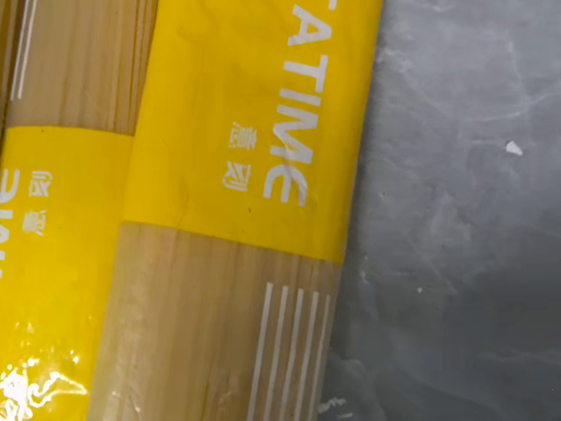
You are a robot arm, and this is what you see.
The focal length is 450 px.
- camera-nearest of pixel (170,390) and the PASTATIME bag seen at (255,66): pixel (170,390)
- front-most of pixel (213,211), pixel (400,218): pixel (213,211)
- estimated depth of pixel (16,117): 165 millimeters
